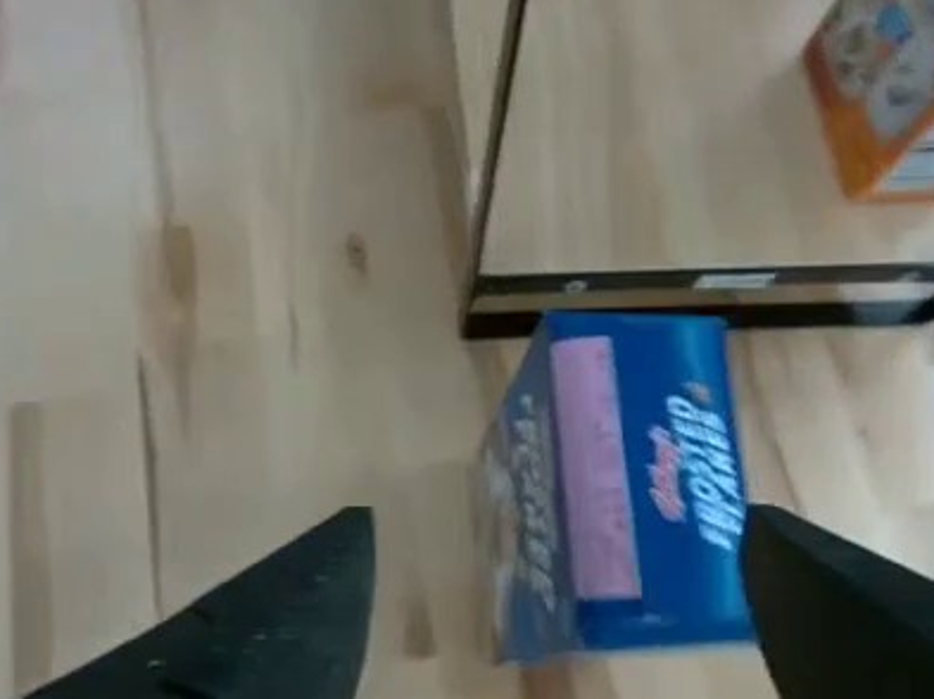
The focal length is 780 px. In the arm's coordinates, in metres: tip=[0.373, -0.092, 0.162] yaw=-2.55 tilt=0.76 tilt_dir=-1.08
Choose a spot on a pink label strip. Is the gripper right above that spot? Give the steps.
Pink label strip: at (595, 479)
Going straight down, the gripper lands at: (509, 635)
Error right in the picture ~ 0.011 m
Error up in the picture ~ 0.024 m
Picture right, in the arm's axes = (cos(yaw), sin(yaw)) = (cos(-2.55), sin(-2.55)) = (-0.830, -0.558)
Picture up, in the arm's axes = (-sin(yaw), cos(yaw)) = (0.558, -0.830)
Move = error right * picture right + error up * picture up = 0.011 * (-0.830, -0.558) + 0.024 * (0.558, -0.830) = (0.004, -0.026) m
Goal = tip + move = (0.373, -0.092) + (0.004, -0.026) = (0.377, -0.118) m
Distance to move = sqrt(0.004**2 + (-0.026)**2) = 0.026 m
Lined up (within 0.02 m)? 0.026 >= 0.02, so no
